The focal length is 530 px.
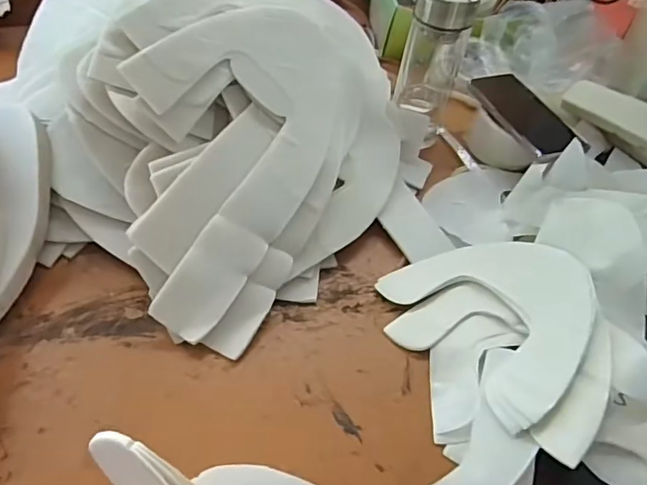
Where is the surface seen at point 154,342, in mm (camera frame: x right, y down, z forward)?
(-151, 89, 471)

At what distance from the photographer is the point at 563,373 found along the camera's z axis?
1.412ft

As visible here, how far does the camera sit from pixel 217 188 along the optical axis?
1.578 ft

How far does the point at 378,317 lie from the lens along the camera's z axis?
0.512 m

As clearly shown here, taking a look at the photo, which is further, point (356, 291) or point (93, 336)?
point (356, 291)

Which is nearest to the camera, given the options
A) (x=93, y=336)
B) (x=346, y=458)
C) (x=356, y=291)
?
(x=346, y=458)

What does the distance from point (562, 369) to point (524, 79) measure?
17.47 inches

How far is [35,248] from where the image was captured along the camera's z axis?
0.484 metres

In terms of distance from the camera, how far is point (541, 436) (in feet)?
1.355

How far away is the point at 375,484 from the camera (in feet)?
1.353

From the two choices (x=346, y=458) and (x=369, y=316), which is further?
(x=369, y=316)

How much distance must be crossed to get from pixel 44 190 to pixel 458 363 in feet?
1.377

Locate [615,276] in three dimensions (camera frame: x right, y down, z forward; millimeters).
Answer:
(278, 32, 508)

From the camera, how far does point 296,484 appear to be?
0.399m

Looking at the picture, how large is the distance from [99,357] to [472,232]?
392 mm

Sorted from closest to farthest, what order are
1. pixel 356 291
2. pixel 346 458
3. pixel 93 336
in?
pixel 346 458 < pixel 93 336 < pixel 356 291

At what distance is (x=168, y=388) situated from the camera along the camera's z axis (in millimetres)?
448

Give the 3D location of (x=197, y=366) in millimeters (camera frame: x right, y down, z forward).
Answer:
(-111, 108, 463)

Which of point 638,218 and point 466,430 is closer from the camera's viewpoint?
point 466,430

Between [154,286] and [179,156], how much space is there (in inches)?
4.73

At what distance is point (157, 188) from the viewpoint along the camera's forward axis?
47.4 centimetres

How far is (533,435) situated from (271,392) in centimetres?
21.1

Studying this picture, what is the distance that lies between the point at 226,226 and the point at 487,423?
276 mm
